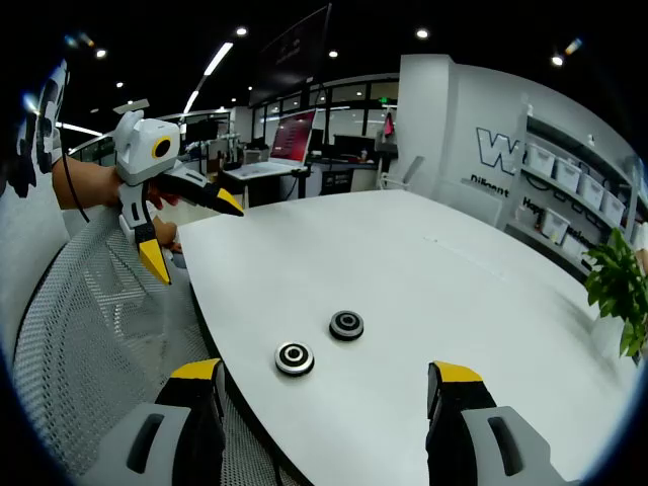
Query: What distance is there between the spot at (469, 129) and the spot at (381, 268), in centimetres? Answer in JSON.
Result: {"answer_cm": 242.2}
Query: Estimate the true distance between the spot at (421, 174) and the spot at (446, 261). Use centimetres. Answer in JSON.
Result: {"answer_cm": 195.4}
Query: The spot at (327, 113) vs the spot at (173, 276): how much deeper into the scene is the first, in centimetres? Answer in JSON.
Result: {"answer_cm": 322.4}
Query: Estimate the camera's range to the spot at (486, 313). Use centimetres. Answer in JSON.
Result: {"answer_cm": 30.9}
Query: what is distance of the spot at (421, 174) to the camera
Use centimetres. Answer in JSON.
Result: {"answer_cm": 202.7}
